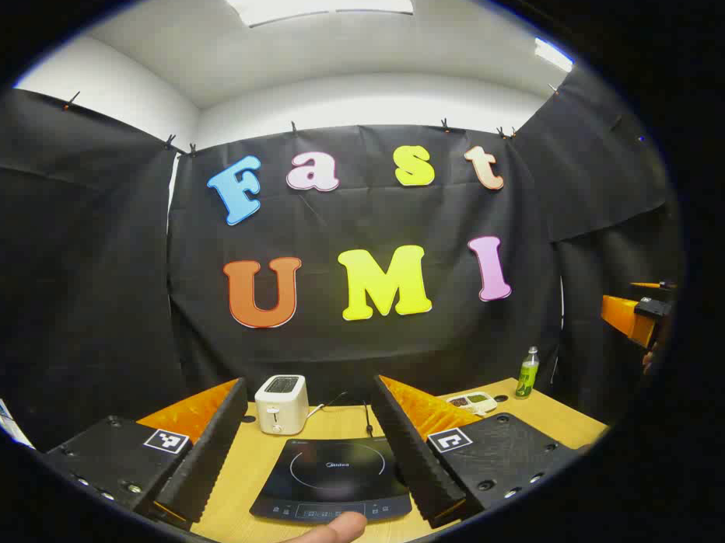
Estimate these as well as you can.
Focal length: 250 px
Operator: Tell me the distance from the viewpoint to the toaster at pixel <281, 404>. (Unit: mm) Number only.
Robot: 527
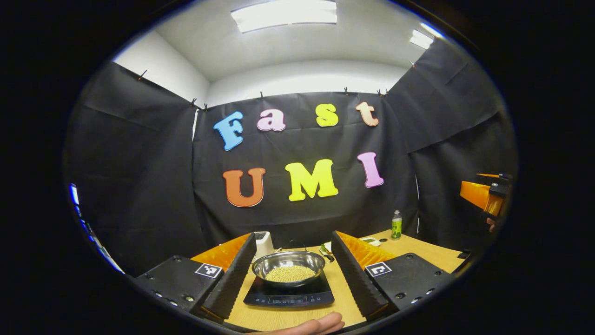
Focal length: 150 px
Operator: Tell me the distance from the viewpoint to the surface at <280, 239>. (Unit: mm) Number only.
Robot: 899
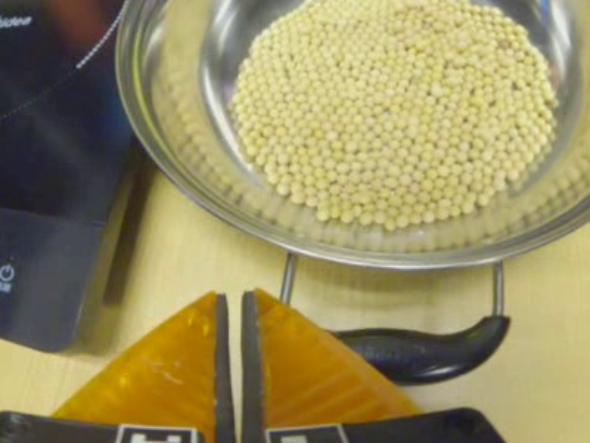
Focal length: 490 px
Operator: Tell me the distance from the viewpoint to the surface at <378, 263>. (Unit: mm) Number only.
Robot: 167
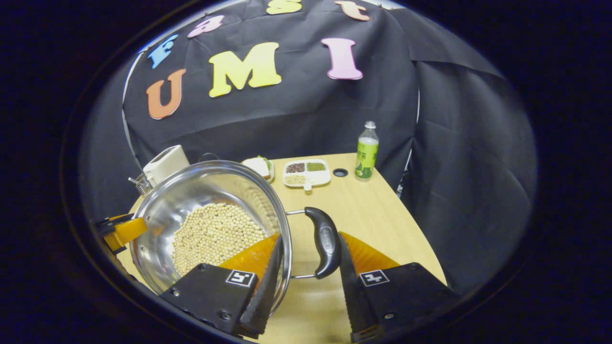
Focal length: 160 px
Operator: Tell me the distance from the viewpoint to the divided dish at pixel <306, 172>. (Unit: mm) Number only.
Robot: 542
